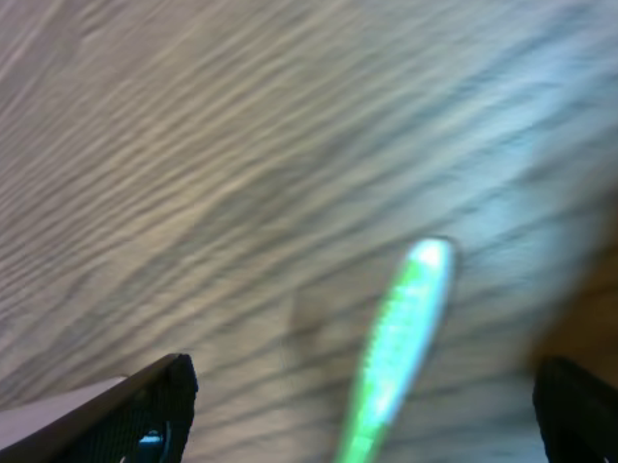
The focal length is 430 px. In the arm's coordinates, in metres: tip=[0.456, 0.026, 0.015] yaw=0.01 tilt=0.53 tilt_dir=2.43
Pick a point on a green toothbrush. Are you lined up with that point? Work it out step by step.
Green toothbrush: at (413, 300)
Going straight down, the gripper lands at: (394, 345)
Offset right in the picture ≈ 0.005 m
Offset up in the picture ≈ 0.013 m
Picture right, in the arm's axes = (cos(yaw), sin(yaw)) = (cos(0.01), sin(0.01)) = (1.000, 0.010)
Picture up, in the arm's axes = (-sin(yaw), cos(yaw)) = (-0.010, 1.000)
Move = offset right × picture right + offset up × picture up = 0.005 × (1.000, 0.010) + 0.013 × (-0.010, 1.000) = (0.005, 0.013) m
New position = tip + move = (0.456, 0.026) + (0.005, 0.013) = (0.461, 0.039) m
Distance to move = √(0.005² + 0.013²) = 0.014 m
Lined up (within 0.02 m)? 0.014 < 0.02, so yes
